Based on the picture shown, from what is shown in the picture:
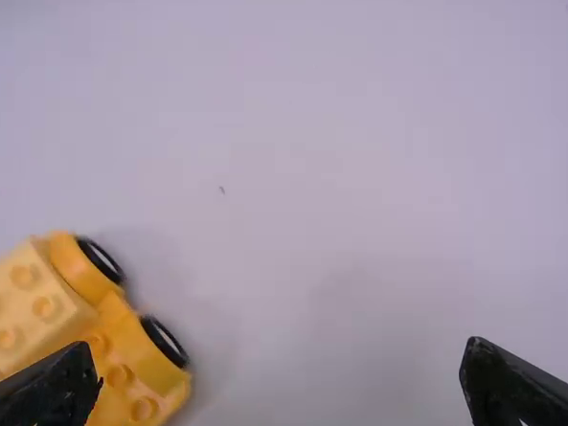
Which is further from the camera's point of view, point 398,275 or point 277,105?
point 277,105

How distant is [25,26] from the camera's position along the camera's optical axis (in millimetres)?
244

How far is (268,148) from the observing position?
204 millimetres

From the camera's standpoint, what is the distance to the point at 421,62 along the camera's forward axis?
0.749 ft

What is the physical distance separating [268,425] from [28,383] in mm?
107

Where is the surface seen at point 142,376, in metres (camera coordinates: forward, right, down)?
(0.132, -0.051, 0.059)

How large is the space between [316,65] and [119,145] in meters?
0.124

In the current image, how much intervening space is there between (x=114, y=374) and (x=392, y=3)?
264 mm

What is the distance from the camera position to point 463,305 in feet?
0.558

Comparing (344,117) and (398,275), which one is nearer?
(398,275)

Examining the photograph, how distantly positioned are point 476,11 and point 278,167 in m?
0.171

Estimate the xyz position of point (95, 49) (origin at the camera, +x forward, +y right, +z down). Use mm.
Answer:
(235, -119, -103)

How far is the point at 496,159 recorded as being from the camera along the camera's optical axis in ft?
0.659

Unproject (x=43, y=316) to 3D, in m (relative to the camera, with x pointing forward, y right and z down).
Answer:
(0.131, -0.087, 0.037)

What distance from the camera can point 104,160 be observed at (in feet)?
0.663

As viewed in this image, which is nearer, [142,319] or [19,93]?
[142,319]

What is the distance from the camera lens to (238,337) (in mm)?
165

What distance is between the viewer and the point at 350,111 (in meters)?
0.214

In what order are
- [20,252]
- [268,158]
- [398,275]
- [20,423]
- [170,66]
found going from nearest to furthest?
[20,423]
[20,252]
[398,275]
[268,158]
[170,66]

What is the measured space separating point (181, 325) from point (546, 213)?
0.607ft

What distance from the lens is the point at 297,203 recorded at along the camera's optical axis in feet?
0.626

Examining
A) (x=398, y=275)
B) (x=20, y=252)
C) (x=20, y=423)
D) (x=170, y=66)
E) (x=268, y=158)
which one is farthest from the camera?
(x=170, y=66)

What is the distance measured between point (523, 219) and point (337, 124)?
106 mm
